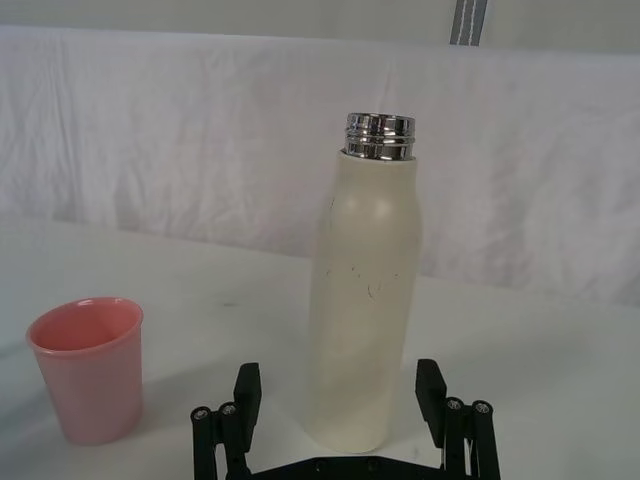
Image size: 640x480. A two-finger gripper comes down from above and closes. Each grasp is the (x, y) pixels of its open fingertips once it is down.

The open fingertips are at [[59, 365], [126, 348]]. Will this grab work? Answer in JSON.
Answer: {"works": false, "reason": "too_narrow"}

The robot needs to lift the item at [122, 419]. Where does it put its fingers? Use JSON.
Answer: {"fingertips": [[13, 378], [160, 338]]}

